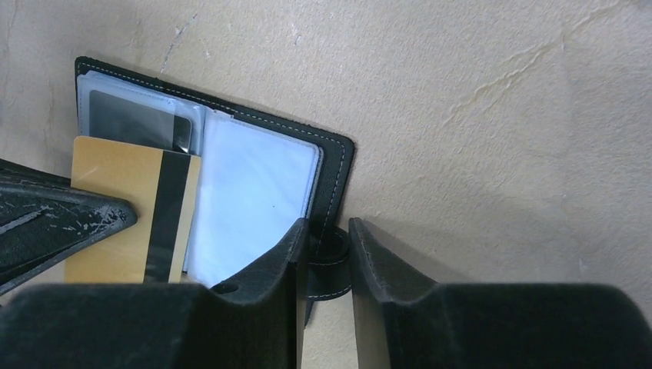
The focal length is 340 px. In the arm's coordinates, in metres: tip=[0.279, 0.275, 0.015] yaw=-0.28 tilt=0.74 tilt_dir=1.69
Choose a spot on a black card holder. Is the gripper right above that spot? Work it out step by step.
Black card holder: pixel (329, 280)
Going straight down, the gripper lands at: (330, 222)
Gap right in the image ~ 0.000 m
Gap up in the image ~ -0.028 m
Image right, in the arm's axes = (cos(yaw), sin(yaw)) = (cos(-0.28), sin(-0.28)) = (0.961, -0.276)
Image up, in the arm's axes = (-sin(yaw), cos(yaw)) = (0.276, 0.961)
Move = gap right * image right + gap up * image up = 0.000 * (0.961, -0.276) + (-0.028) * (0.276, 0.961) = (-0.008, -0.027) m
Goal = tip + move = (0.279, 0.275) + (-0.008, -0.027) = (0.271, 0.248) m
Length of the move = sqrt((-0.008)**2 + (-0.027)**2) = 0.028 m
Lined up (within 0.02 m)? 0.028 >= 0.02, so no
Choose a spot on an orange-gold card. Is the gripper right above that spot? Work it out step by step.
Orange-gold card: pixel (148, 176)
Going straight down, the gripper lands at: (330, 222)
Gap right in the image ~ -0.088 m
Gap up in the image ~ 0.018 m
Image right, in the arm's axes = (cos(yaw), sin(yaw)) = (cos(-0.28), sin(-0.28)) = (0.961, -0.276)
Image up, in the arm's axes = (-sin(yaw), cos(yaw)) = (0.276, 0.961)
Move = gap right * image right + gap up * image up = -0.088 * (0.961, -0.276) + 0.018 * (0.276, 0.961) = (-0.080, 0.042) m
Goal = tip + move = (0.279, 0.275) + (-0.080, 0.042) = (0.199, 0.317) m
Length of the move = sqrt((-0.080)**2 + 0.042**2) = 0.090 m
Lined up (within 0.02 m)? 0.090 >= 0.02, so no
